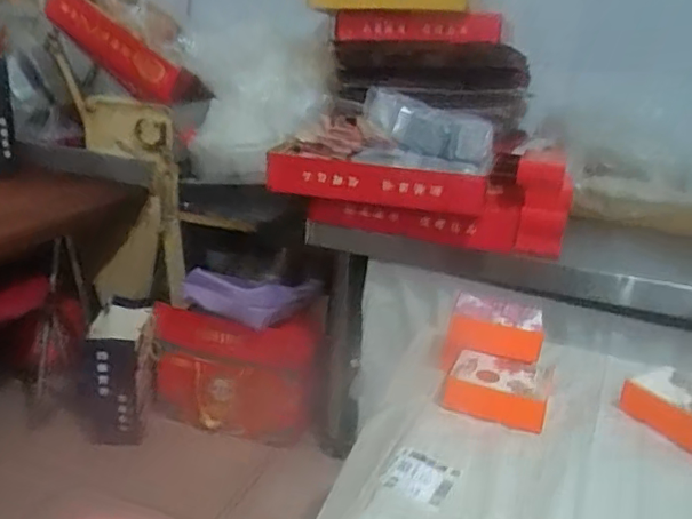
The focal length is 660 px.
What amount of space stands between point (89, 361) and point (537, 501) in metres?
1.45

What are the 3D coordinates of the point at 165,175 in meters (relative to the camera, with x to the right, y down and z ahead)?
(-0.586, -0.273, 2.143)

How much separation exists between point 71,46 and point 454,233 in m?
1.50

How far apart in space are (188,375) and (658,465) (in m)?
1.40

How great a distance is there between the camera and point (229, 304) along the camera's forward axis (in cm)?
181.5

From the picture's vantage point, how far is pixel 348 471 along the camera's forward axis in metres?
0.80

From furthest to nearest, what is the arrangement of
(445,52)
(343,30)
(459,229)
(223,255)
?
(223,255)
(343,30)
(445,52)
(459,229)

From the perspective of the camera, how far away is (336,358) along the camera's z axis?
6.039 ft

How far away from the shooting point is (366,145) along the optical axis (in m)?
1.49

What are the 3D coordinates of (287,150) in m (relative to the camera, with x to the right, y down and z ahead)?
(-0.139, -0.260, 1.573)

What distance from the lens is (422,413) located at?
90.0cm

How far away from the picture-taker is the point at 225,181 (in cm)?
210.7

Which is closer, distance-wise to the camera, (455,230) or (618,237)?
(455,230)

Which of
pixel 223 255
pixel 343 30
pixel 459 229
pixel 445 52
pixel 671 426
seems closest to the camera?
pixel 671 426

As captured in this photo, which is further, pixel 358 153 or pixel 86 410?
pixel 86 410

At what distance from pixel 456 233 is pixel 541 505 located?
2.744 feet

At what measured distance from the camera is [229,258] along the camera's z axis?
267.8 centimetres

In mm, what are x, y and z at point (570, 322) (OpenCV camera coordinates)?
(538, 152, 1584)

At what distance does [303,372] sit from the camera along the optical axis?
1822 mm

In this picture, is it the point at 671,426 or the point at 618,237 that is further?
the point at 618,237

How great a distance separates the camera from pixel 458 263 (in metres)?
1.54

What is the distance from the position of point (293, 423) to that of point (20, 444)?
2.631 ft

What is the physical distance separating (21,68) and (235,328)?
1.40 m
